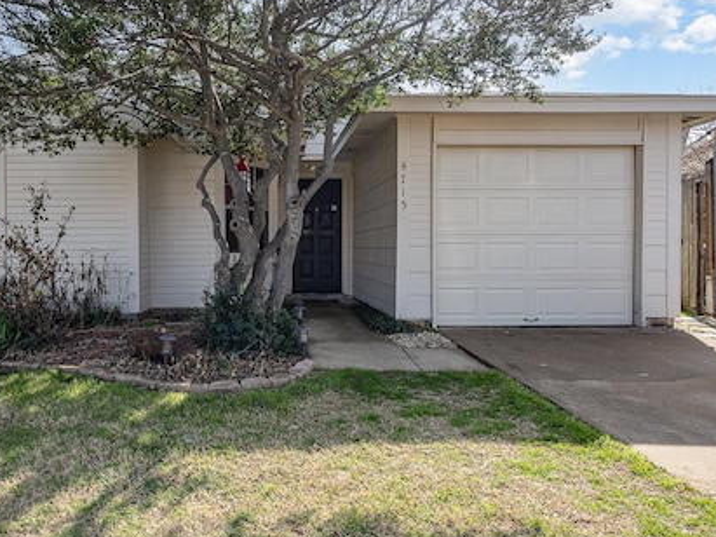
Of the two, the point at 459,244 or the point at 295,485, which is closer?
the point at 295,485

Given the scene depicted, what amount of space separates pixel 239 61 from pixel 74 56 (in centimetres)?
149

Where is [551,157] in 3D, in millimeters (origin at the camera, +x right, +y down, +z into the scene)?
(2448, -1434, 7401)

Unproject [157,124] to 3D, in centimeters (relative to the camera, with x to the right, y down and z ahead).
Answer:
(-258, -185, 668)

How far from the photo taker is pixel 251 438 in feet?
10.9

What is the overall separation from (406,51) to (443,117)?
5.30 feet

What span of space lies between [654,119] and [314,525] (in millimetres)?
6968

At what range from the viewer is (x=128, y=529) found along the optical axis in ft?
7.42

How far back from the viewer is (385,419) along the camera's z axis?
12.3 ft

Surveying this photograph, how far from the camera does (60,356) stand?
497 centimetres

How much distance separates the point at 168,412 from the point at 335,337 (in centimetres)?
303

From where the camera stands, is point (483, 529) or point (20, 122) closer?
point (483, 529)

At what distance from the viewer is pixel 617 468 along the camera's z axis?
123 inches

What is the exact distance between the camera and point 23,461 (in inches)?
112

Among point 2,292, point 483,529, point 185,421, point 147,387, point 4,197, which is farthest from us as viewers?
point 4,197

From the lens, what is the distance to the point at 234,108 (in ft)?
21.1

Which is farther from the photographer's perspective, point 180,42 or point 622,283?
point 622,283

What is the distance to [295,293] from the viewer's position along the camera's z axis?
10.4 metres

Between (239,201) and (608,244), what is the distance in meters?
4.88

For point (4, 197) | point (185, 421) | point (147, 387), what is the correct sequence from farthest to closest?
point (4, 197) > point (147, 387) > point (185, 421)

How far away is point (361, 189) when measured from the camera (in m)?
9.67

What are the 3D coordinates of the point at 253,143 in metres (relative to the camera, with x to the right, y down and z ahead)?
(-1.40, -1.66, 7.07)

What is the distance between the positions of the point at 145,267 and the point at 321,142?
369cm
